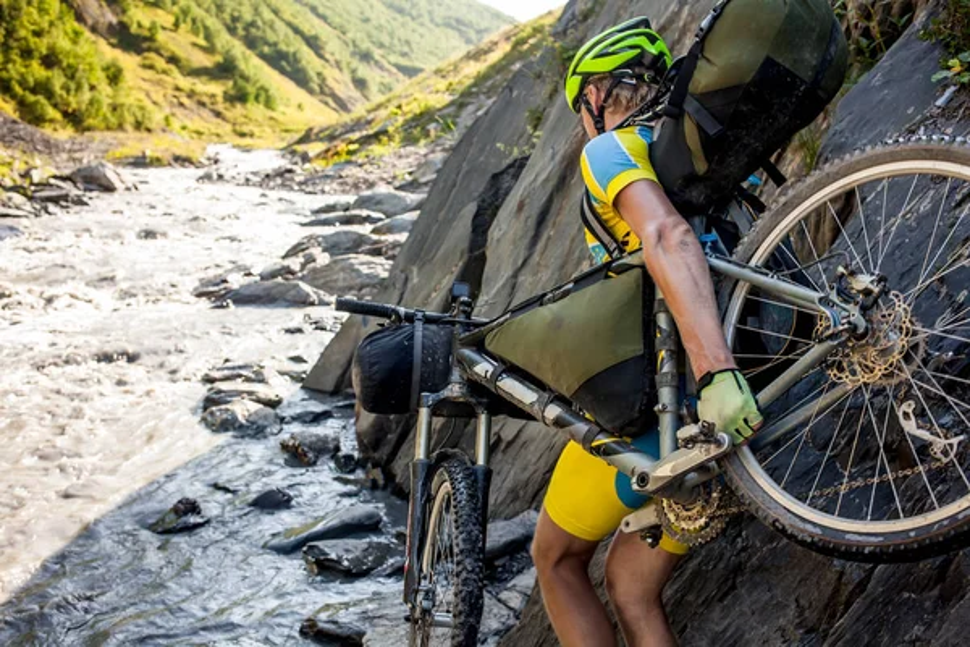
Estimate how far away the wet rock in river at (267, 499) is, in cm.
876.6
